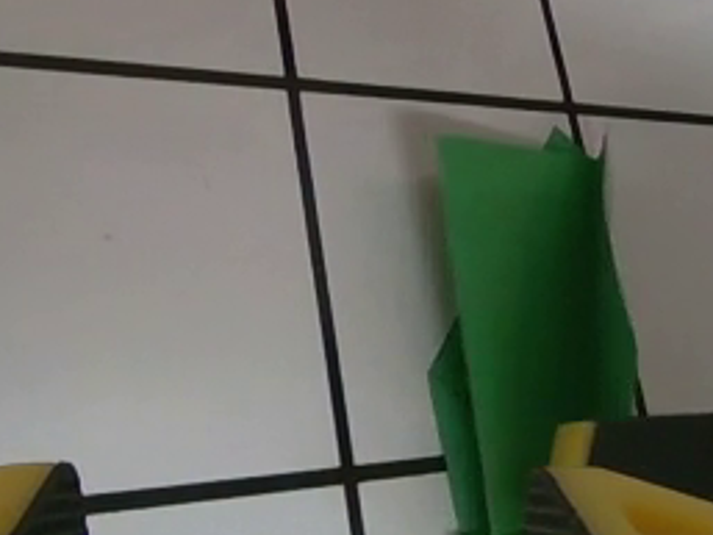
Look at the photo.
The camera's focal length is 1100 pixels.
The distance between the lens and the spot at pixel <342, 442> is 26.8 cm.
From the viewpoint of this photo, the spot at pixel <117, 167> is 25.4 cm away.
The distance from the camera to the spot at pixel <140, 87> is 26.3 cm.
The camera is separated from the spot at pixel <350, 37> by 30.3 cm.
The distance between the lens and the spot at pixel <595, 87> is 35.1 cm.
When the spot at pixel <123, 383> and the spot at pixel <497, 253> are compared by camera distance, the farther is the spot at pixel <497, 253>.
